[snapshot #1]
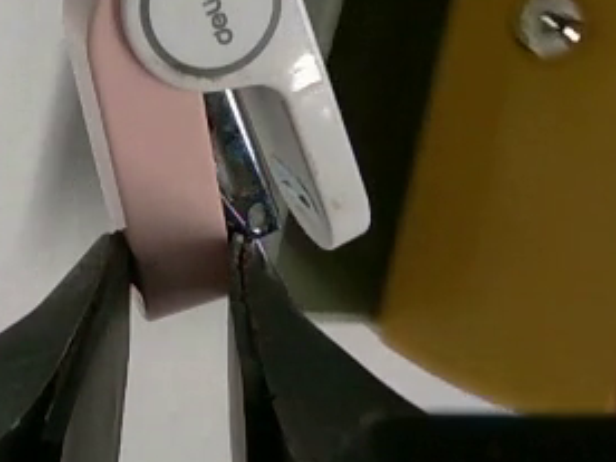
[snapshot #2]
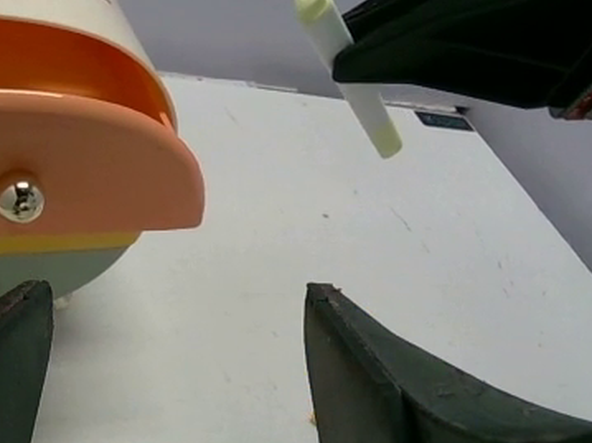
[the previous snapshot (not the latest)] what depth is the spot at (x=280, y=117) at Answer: about 0.134 metres
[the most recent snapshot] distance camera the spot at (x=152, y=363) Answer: about 0.487 metres
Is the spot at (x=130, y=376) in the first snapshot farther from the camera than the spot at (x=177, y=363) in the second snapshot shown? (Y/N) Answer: N
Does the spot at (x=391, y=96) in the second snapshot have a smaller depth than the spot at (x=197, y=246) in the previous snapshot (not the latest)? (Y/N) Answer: N
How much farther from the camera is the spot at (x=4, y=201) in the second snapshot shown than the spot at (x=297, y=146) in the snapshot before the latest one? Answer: 0.121 metres
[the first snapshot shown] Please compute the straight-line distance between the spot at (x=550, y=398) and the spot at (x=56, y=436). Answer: about 0.210 metres
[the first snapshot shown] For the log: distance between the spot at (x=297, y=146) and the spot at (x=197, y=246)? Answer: about 0.022 metres
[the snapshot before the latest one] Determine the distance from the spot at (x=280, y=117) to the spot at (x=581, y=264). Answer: about 0.146 metres
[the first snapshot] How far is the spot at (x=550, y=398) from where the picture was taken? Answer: about 0.259 metres
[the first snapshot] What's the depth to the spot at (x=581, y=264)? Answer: about 0.254 metres
